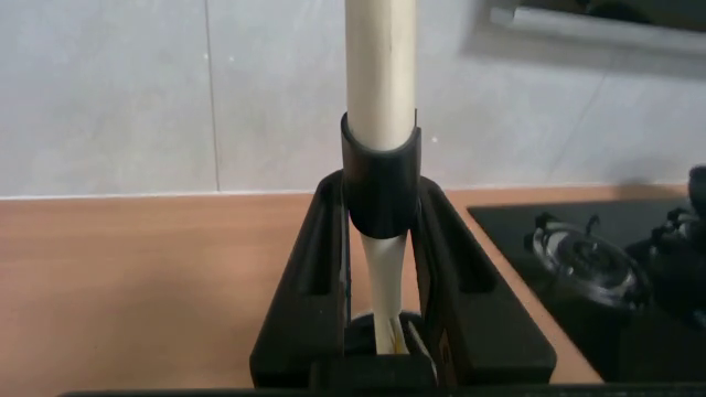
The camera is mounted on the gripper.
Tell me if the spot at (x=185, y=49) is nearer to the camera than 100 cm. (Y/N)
Y
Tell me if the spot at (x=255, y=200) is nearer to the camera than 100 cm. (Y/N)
Y
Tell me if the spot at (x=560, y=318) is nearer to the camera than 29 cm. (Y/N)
N
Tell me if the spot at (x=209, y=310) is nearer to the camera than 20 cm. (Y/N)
N
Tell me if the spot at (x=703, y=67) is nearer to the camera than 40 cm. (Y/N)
N
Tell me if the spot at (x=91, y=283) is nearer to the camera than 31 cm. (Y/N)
N
